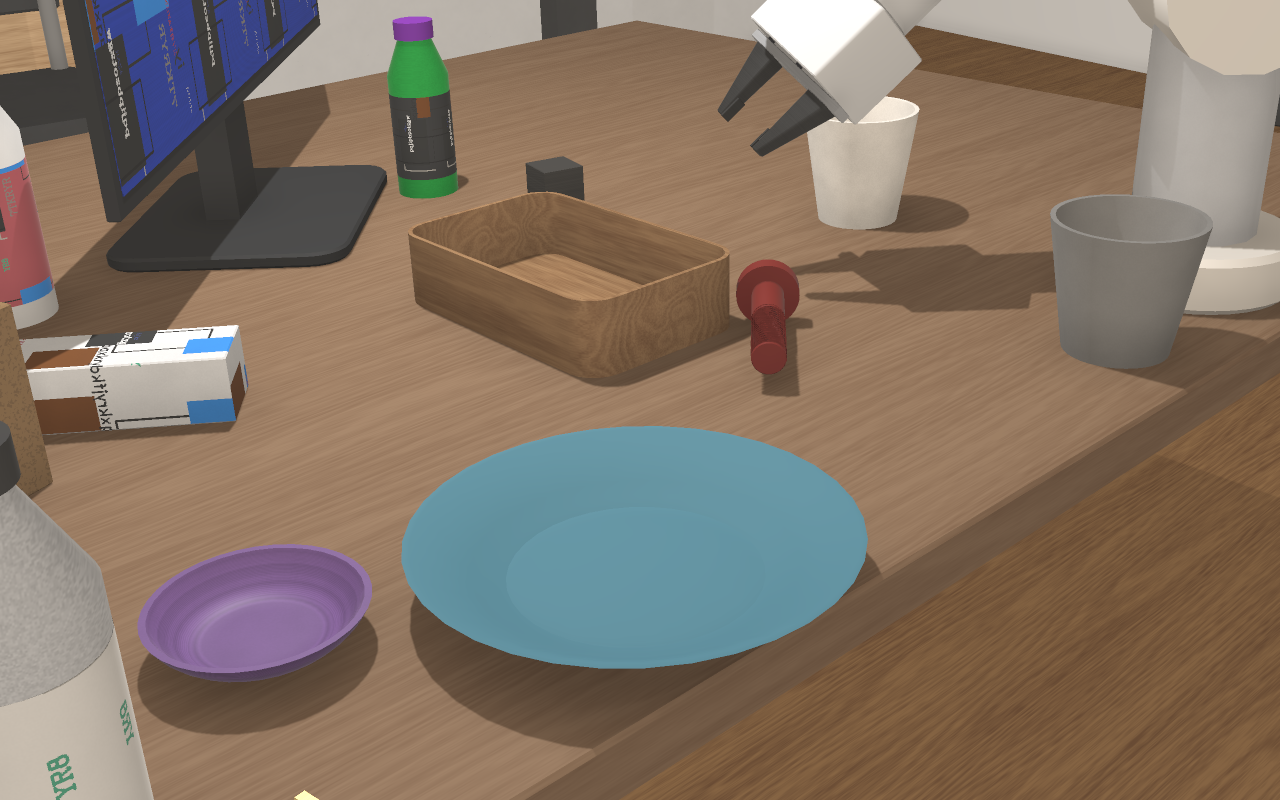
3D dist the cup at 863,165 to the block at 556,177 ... 23 cm
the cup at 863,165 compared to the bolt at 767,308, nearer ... the bolt
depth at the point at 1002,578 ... 173 cm
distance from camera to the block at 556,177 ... 106 cm
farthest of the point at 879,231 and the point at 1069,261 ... the point at 879,231
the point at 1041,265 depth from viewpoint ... 93 cm
